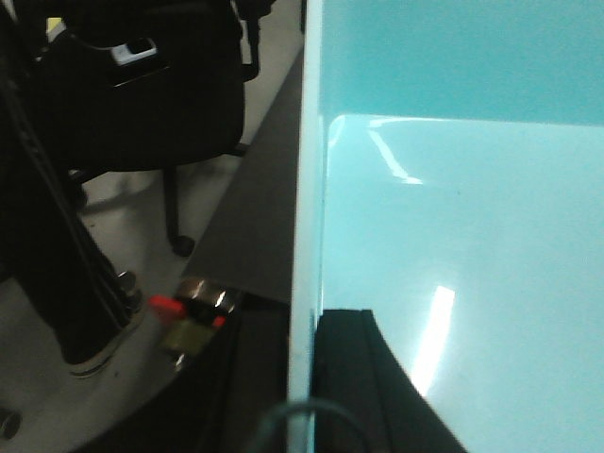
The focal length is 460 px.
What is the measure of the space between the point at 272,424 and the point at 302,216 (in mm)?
46

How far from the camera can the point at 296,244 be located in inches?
4.11

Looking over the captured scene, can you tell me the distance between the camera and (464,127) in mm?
232

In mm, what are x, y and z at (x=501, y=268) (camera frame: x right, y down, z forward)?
(93, 27, 207)

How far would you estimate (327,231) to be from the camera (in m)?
0.218

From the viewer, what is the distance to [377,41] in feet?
0.696

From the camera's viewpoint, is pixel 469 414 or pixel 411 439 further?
pixel 469 414

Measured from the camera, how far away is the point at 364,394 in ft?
0.259

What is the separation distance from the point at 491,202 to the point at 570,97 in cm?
6.3

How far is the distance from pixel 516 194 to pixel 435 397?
0.324ft

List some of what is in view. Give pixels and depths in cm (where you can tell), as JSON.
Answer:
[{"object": "shoe", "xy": [92, 365]}, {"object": "office chair", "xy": [142, 94], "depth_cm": 106.6}]

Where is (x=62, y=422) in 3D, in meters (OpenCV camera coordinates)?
(-0.569, 0.542, 1.183)

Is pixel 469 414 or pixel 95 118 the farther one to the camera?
pixel 95 118

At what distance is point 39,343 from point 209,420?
57.42 inches

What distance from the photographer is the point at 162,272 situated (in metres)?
1.423

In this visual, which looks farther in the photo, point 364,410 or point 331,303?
point 331,303

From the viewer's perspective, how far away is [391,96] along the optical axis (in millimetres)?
233

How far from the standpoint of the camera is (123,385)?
124.4cm
